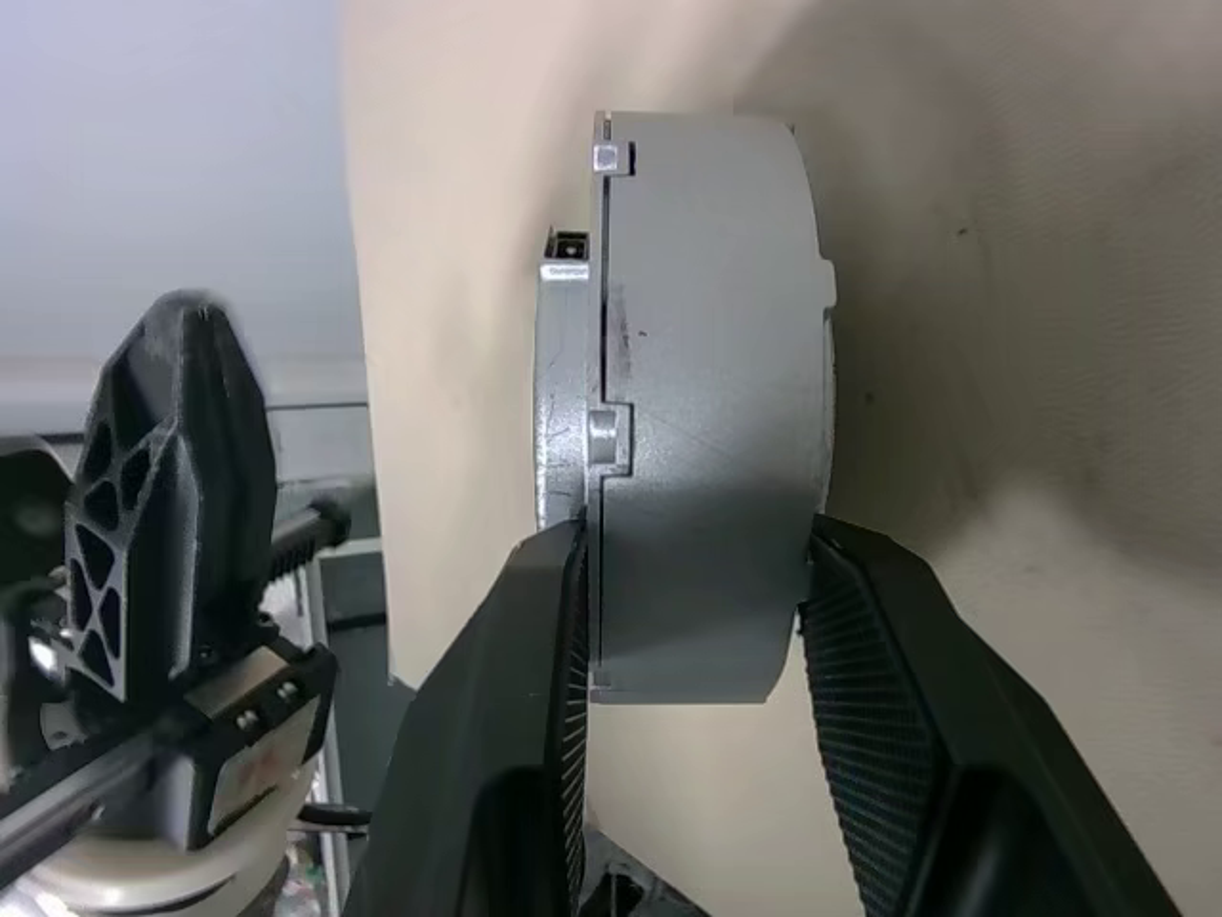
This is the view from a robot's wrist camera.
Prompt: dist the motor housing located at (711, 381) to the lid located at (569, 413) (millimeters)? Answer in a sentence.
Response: The distance separating the motor housing located at (711, 381) and the lid located at (569, 413) is roughly 19 mm.

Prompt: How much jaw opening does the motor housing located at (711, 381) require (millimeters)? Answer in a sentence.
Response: To fit around the motor housing located at (711, 381), the fingers should spread 35 mm.

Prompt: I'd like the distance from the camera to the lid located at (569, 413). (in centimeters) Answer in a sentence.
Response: Relative to the camera, the lid located at (569, 413) sits at a depth of 9.1 cm.

